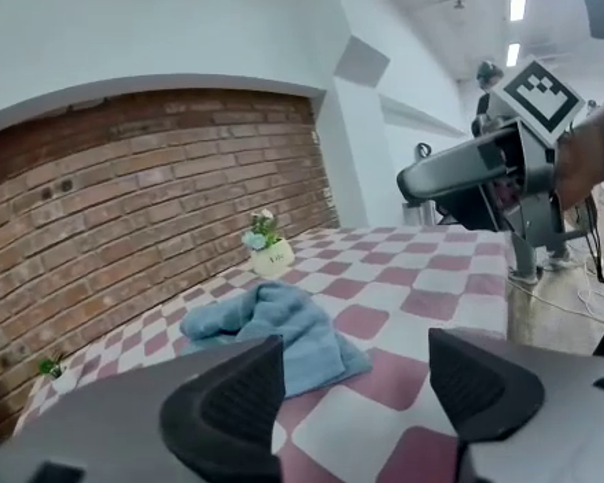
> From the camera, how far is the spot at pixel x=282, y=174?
37.1 inches
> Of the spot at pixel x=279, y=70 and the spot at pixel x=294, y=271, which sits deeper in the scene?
the spot at pixel x=279, y=70
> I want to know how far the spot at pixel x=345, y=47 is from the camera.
28.6 inches
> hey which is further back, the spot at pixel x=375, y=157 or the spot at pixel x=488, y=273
the spot at pixel x=375, y=157
